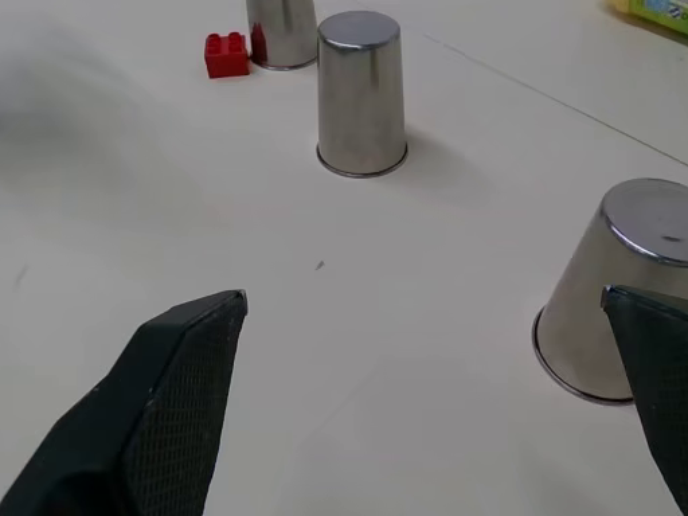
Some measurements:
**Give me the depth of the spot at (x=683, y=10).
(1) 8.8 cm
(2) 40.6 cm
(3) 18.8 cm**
(2)

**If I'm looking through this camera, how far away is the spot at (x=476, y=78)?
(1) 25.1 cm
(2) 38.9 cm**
(2)

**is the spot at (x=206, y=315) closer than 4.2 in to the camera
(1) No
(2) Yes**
(2)

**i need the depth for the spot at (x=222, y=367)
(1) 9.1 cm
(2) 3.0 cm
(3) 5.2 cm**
(1)

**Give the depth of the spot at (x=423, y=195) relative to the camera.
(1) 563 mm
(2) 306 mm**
(2)

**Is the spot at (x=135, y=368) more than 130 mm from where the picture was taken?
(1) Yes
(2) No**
(2)

